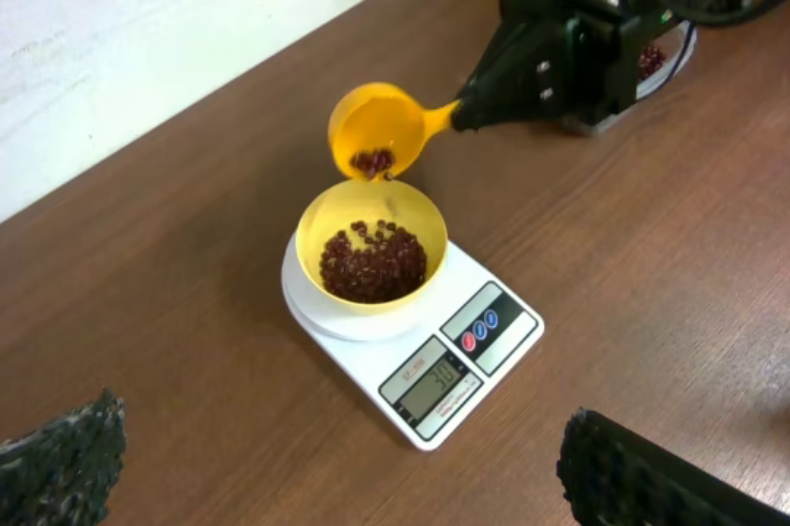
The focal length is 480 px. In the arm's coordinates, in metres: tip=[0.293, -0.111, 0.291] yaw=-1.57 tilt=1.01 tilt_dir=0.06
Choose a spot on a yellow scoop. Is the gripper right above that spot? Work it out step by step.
Yellow scoop: at (381, 119)
Spot straight below the gripper: (389, 519)
Offset right in the image ≈ 0.008 m
Offset up in the image ≈ 0.217 m
Image right, in the arm's axes = (cos(yaw), sin(yaw)) = (cos(-1.57), sin(-1.57)) = (0.001, -1.000)
Image up, in the arm's axes = (-sin(yaw), cos(yaw)) = (1.000, 0.001)
Move = offset right * image right + offset up * image up = 0.008 * (0.001, -1.000) + 0.217 * (1.000, 0.001) = (0.217, -0.008) m
Target = tip + move = (0.293, -0.111) + (0.217, -0.008) = (0.510, -0.119) m
Distance to move = sqrt(0.217^2 + (-0.008)^2) = 0.217 m
Lined up (within 0.02 m)? 0.217 >= 0.02, so no
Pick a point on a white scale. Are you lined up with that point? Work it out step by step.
White scale: at (429, 352)
Spot straight below the gripper: (389, 519)
Offset right in the image ≈ 0.038 m
Offset up in the image ≈ 0.121 m
Image right, in the arm's axes = (cos(yaw), sin(yaw)) = (cos(-1.57), sin(-1.57)) = (0.001, -1.000)
Image up, in the arm's axes = (-sin(yaw), cos(yaw)) = (1.000, 0.001)
Move = offset right * image right + offset up * image up = 0.038 * (0.001, -1.000) + 0.121 * (1.000, 0.001) = (0.121, -0.038) m
Target = tip + move = (0.293, -0.111) + (0.121, -0.038) = (0.414, -0.149) m
Distance to move = sqrt(0.121^2 + (-0.038)^2) = 0.127 m
Lined up (within 0.02 m)? 0.127 >= 0.02, so no
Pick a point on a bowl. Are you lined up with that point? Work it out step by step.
Bowl: at (354, 202)
Spot straight below the gripper: (389, 519)
Offset right in the image ≈ -0.019 m
Offset up in the image ≈ 0.244 m
Image right, in the arm's axes = (cos(yaw), sin(yaw)) = (cos(-1.57), sin(-1.57)) = (0.001, -1.000)
Image up, in the arm's axes = (-sin(yaw), cos(yaw)) = (1.000, 0.001)
Move = offset right * image right + offset up * image up = -0.019 * (0.001, -1.000) + 0.244 * (1.000, 0.001) = (0.244, 0.019) m
Target = tip + move = (0.293, -0.111) + (0.244, 0.019) = (0.537, -0.092) m
Distance to move = sqrt(0.244^2 + 0.019^2) = 0.245 m
Lined up (within 0.02 m)? 0.245 >= 0.02, so no
